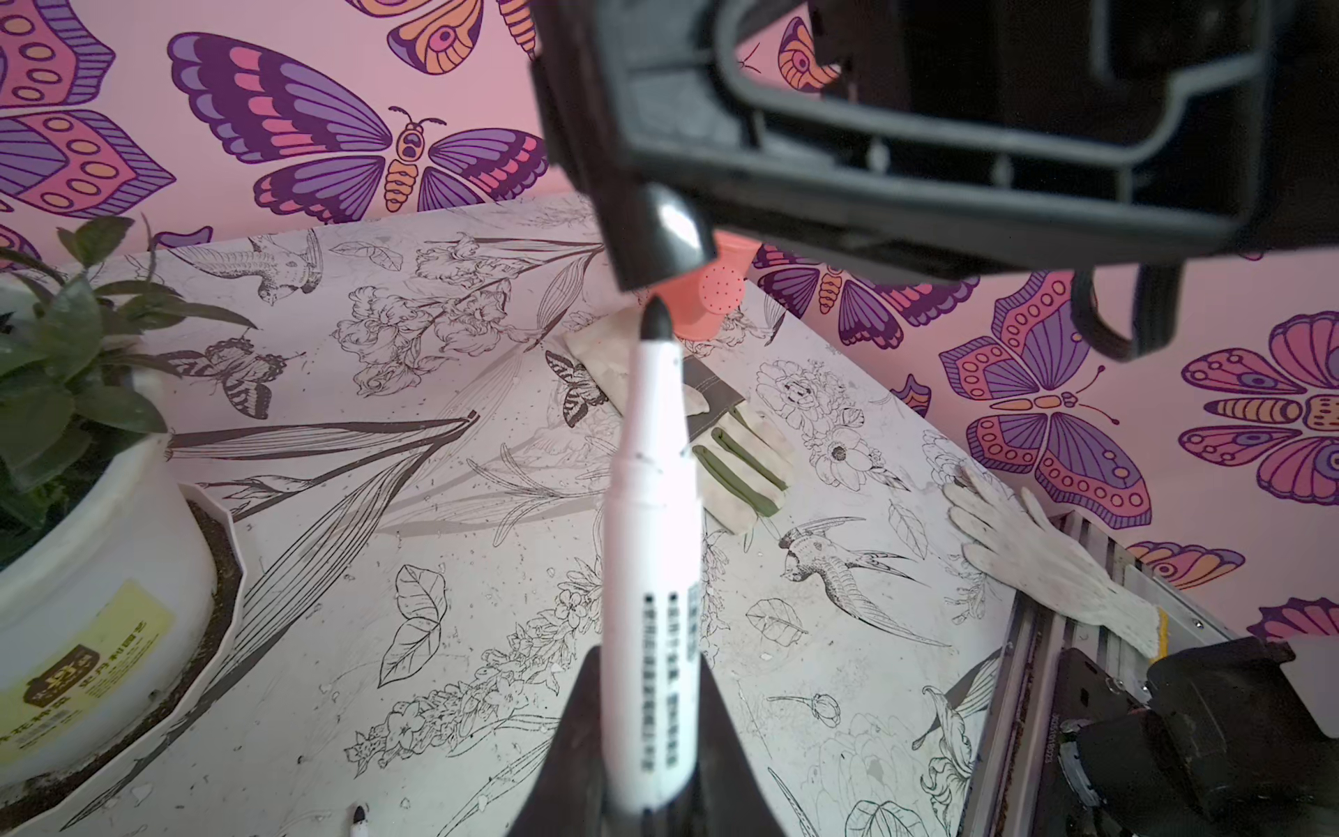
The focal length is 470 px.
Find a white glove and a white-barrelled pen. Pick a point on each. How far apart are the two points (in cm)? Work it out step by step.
White glove: at (1043, 559), depth ≈ 48.7 cm
White-barrelled pen: at (653, 552), depth ≈ 5.8 cm
Difference in the image plane ≈ 43.5 cm
Depth difference = 48.7 - 5.8 = 42.9 cm
Straight-line distance = sqrt(difference in the image plane^2 + depth difference^2) = sqrt(43.5^2 + 42.9^2) = 61.1 cm
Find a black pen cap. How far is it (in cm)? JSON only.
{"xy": [663, 236], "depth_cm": 5.5}
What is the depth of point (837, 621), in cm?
37.3
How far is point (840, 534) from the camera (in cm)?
43.1
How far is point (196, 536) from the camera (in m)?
0.242
